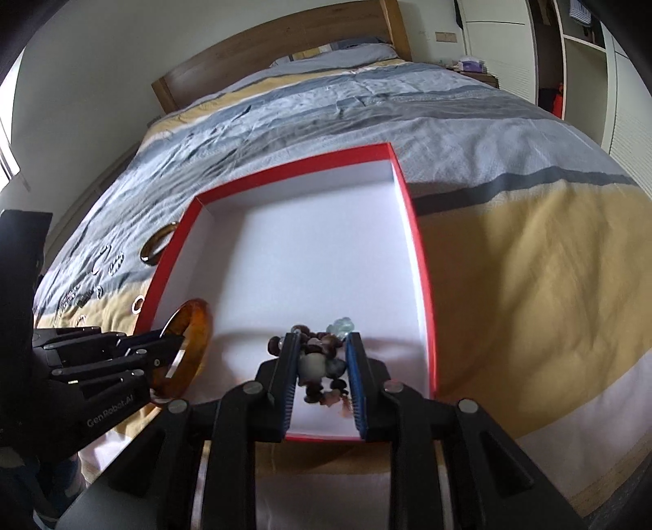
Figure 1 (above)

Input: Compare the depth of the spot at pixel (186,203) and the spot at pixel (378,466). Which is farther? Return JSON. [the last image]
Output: {"estimate": "spot at pixel (186,203)"}
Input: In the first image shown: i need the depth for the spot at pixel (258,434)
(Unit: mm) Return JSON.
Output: {"estimate_mm": 64}
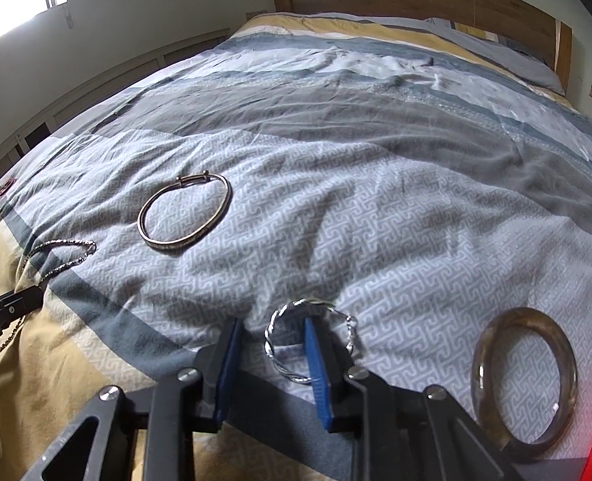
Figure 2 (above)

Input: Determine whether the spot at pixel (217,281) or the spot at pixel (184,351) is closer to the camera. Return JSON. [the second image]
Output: {"estimate": "spot at pixel (184,351)"}
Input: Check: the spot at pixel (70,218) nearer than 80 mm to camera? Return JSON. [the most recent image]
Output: {"estimate": false}
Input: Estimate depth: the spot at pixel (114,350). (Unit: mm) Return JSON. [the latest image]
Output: {"estimate_mm": 102}
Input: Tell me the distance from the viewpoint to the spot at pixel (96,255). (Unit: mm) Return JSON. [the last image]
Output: {"estimate_mm": 143}
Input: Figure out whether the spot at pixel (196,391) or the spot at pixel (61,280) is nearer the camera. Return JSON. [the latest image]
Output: {"estimate": "spot at pixel (196,391)"}
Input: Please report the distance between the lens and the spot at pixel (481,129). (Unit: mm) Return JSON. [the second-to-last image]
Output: {"estimate_mm": 250}
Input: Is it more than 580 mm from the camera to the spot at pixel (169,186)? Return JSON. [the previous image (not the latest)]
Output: {"estimate": false}
